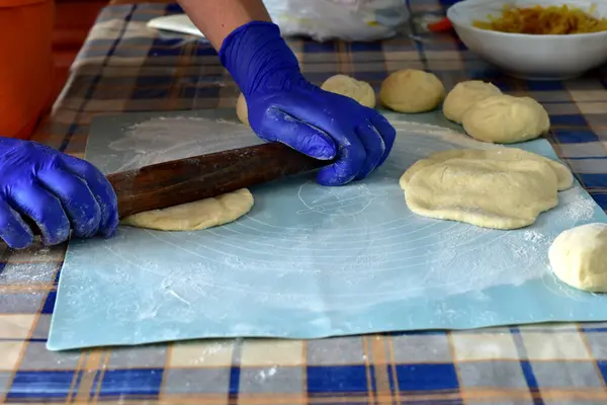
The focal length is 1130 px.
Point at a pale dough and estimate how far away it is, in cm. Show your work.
Position in the image: (485, 186)
Edges: (402, 186), (570, 186)
Size in pixels = 570 - 402 = 168 px
Actual size ≈ 16.5 cm
Depth = focal length × actual size / size in pixels = 1130 × 16.5 / 168 = 111.0 cm
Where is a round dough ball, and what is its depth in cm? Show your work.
Position in the image: (506, 119)
Edges: (461, 120), (549, 118)
Size in pixels = √((549 - 461)² + (120 - 118)²) = 88 px
Actual size ≈ 9.6 cm
Depth = focal length × actual size / size in pixels = 1130 × 9.6 / 88 = 123.3 cm
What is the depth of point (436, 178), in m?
1.129
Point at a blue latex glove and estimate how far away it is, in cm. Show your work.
Position in the image: (302, 106)
Edges: (226, 39), (375, 167)
Size in pixels = √((375 - 226)² + (167 - 39)²) = 196 px
Actual size ≈ 20.5 cm
Depth = focal length × actual size / size in pixels = 1130 × 20.5 / 196 = 118.2 cm
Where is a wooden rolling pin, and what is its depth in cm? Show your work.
Position in the image: (206, 175)
Edges: (117, 193), (332, 161)
Size in pixels = √((332 - 117)² + (193 - 161)²) = 217 px
Actual size ≈ 21.2 cm
Depth = focal length × actual size / size in pixels = 1130 × 21.2 / 217 = 110.4 cm
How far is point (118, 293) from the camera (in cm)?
99.6
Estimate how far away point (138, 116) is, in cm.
133.5
